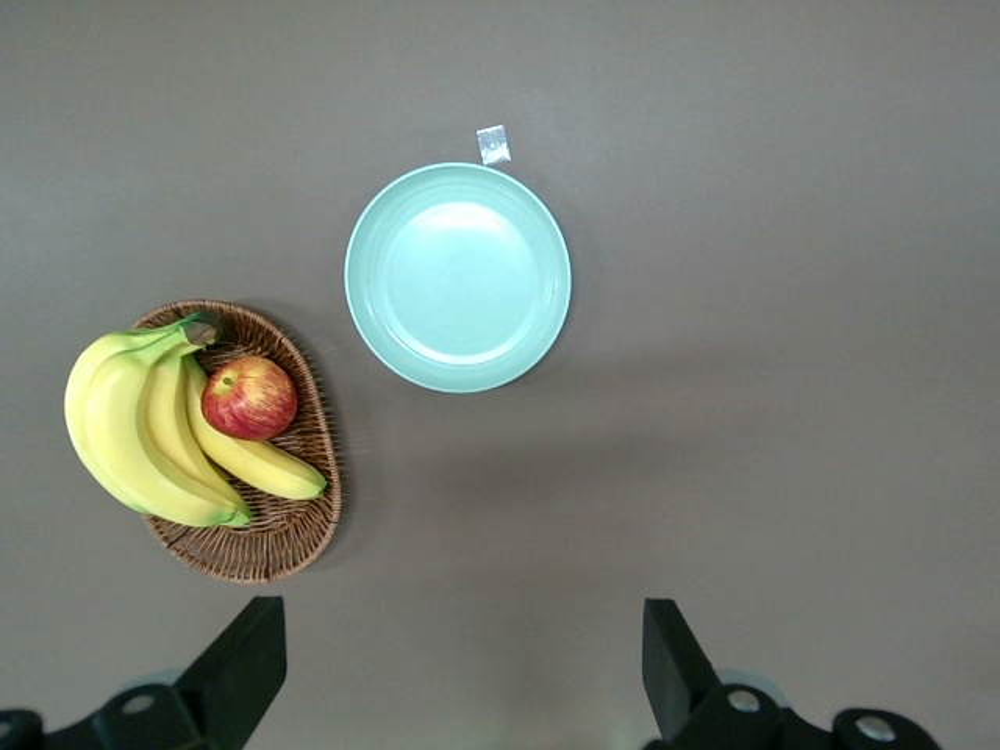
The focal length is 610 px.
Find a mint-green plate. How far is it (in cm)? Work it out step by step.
Position in the image: (457, 269)
Opposite edges: (458, 163), (458, 391)
Size in the image = 391 − 163 = 228 px
Actual size ≈ 19.8 cm
Depth = focal length × actual size / size in the image = 610 × 19.8 / 228 = 53.0 cm
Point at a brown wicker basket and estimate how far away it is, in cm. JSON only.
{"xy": [286, 535], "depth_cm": 59.5}
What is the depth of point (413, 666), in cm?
64.0
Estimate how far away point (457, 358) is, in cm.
55.7
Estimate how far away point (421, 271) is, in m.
0.544
